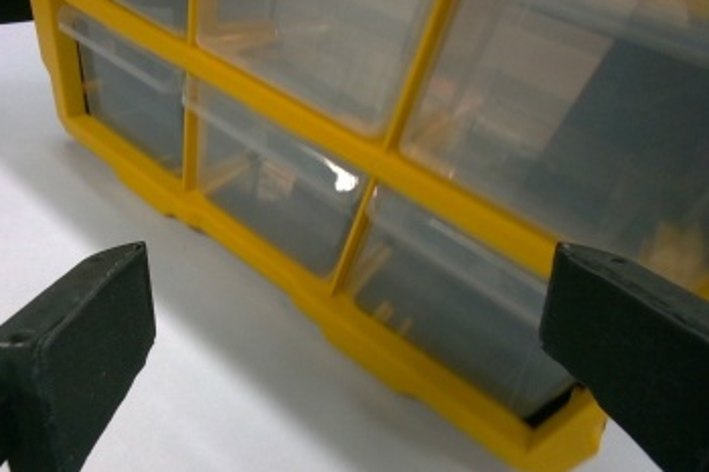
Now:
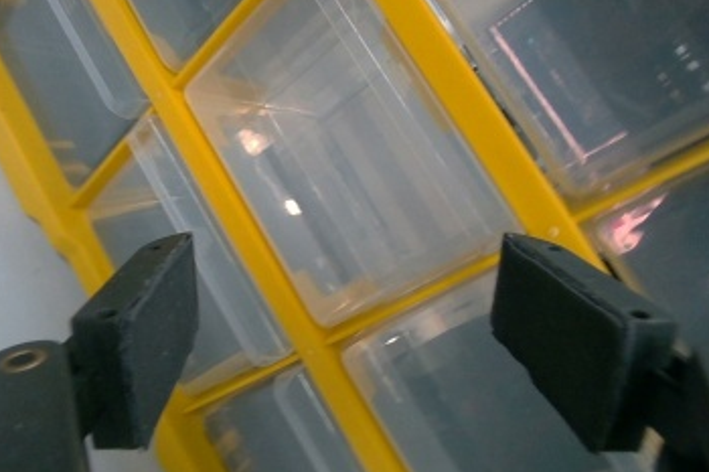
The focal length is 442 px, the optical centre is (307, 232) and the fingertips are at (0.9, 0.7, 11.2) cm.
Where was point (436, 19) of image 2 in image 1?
out of view
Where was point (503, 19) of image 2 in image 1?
out of view
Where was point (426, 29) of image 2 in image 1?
out of view
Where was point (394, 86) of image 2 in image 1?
out of view
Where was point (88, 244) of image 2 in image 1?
[208, 209]
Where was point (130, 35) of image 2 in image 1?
[150, 35]
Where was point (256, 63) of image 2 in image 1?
out of view
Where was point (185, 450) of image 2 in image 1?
[352, 326]
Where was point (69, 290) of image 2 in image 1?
[214, 252]
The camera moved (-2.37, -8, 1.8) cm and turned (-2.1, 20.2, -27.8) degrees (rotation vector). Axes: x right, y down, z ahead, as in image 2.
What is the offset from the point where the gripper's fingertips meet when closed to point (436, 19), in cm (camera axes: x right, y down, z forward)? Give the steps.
Match in image 1: out of view, so can't triangulate
Estimated depth ≈ 13.2 cm
Right of the camera = (x - centre x) * depth / focal length = (436 - 307) * 13.2 / 442 = 3.9 cm
Down from the camera = (y - centre y) * depth / focal length = (19 - 232) * 13.2 / 442 = -6.4 cm
From the fingertips = (right, down, depth) - fingertips = (3.9, -6.4, 13.2) - (0.9, 0.7, 11.2) = (3.0, -7.1, 2.0) cm
Would the fingertips close on that exact spot? no
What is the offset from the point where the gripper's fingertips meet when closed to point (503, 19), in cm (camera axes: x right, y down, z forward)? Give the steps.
Match in image 1: out of view, so can't triangulate
Estimated depth ≈ 12.9 cm
Right of the camera = (x - centre x) * depth / focal length = (503 - 307) * 12.9 / 442 = 5.7 cm
Down from the camera = (y - centre y) * depth / focal length = (19 - 232) * 12.9 / 442 = -6.2 cm
From the fingertips = (right, down, depth) - fingertips = (5.7, -6.2, 12.9) - (0.9, 0.7, 11.2) = (4.8, -6.9, 1.7) cm
Would the fingertips close on that exact spot? no
